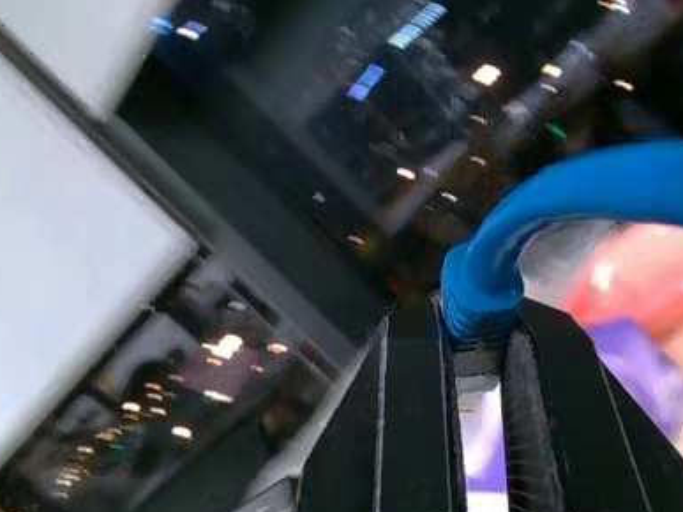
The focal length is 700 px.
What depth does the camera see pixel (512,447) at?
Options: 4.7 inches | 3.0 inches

3.0 inches

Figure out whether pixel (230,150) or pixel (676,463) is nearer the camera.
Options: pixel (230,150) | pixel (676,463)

pixel (676,463)

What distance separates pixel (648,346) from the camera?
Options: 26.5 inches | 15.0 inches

15.0 inches

